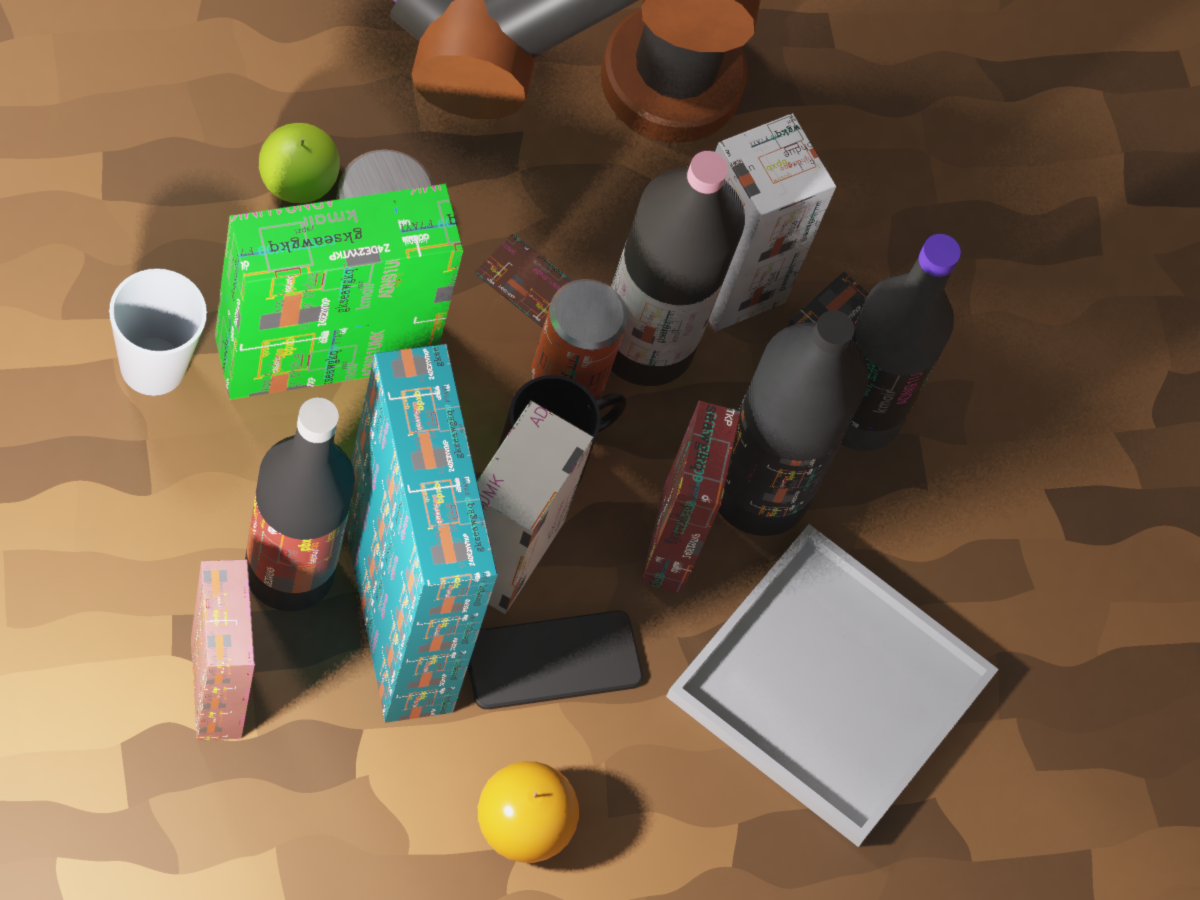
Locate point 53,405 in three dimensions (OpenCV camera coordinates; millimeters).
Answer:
(-460, -37, 3060)

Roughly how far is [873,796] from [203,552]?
0.593 metres

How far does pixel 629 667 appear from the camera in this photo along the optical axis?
3.031 m

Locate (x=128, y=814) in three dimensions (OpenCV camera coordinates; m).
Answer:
(-0.379, 0.293, 2.920)

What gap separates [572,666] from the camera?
3.023 m

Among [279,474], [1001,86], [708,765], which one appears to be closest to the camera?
[279,474]

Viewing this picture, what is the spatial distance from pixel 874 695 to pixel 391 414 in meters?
0.536

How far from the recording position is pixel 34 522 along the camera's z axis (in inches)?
118.64

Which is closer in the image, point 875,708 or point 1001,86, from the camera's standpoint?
point 875,708

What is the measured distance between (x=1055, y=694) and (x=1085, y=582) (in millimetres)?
110

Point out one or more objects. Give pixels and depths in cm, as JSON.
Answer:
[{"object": "box", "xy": [418, 533], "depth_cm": 273.8}]

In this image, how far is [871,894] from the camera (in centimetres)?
298.7

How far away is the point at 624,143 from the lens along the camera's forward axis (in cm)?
325.2

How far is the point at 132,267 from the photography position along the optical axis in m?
3.126

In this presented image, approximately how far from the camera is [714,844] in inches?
117.52

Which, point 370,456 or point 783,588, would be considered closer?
point 370,456

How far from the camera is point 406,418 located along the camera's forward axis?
109.31 inches

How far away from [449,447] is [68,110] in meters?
0.614
